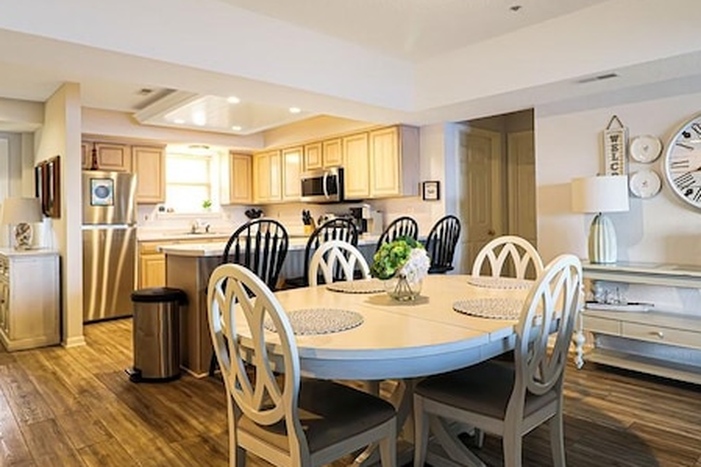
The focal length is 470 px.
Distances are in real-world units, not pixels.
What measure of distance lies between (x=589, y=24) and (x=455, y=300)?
216 centimetres

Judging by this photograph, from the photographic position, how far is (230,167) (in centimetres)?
693

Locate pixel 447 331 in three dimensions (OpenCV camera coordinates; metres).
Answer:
(0.34, 0.34, 1.65)

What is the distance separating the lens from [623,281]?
337 centimetres

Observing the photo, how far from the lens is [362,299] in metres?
2.24

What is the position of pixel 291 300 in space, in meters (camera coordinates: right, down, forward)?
(-0.28, 0.31, 2.23)

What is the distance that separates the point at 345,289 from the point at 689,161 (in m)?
2.67

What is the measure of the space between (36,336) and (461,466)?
402cm

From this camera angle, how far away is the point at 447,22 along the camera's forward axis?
320 cm

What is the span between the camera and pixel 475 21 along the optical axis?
317 cm

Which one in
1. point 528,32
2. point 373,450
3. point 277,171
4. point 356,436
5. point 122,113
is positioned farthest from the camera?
point 277,171

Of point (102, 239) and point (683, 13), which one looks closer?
point (683, 13)

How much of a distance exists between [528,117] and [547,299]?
445 cm

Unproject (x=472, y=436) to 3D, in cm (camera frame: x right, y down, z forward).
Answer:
(63, 105, 246)

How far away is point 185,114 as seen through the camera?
5142 millimetres

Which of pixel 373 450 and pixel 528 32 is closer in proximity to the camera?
pixel 373 450

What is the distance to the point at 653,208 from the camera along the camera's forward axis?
3.46m

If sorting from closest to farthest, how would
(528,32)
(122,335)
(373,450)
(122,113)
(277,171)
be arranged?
1. (373,450)
2. (528,32)
3. (122,335)
4. (122,113)
5. (277,171)

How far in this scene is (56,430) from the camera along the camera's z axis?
2.64 m

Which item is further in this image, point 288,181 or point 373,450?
point 288,181

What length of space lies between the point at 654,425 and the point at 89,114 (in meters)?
5.97

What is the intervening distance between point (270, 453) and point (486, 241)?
4.37 meters

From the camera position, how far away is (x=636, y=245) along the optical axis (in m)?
3.56
